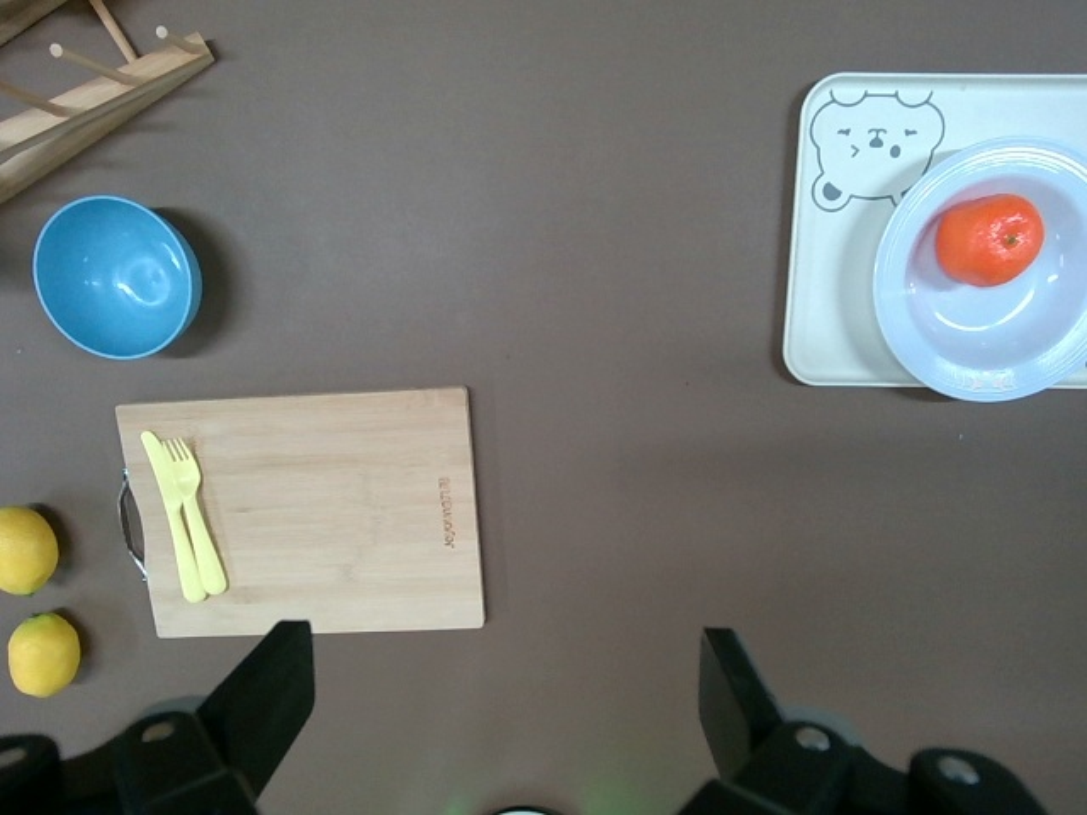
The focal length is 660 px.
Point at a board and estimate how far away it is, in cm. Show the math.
Position in the image: (323, 511)
Edges: (143, 524), (476, 507)
Apparent span = √((476 − 143)² + (524 − 507)²) = 333 px
Real span ≈ 32.5 cm
Distance from the camera = focal length × real span ÷ apparent span = 660 × 32.5 ÷ 333 = 64.4 cm
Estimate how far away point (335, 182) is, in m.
0.58
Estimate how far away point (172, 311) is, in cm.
58.9
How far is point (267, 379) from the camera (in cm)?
61.5
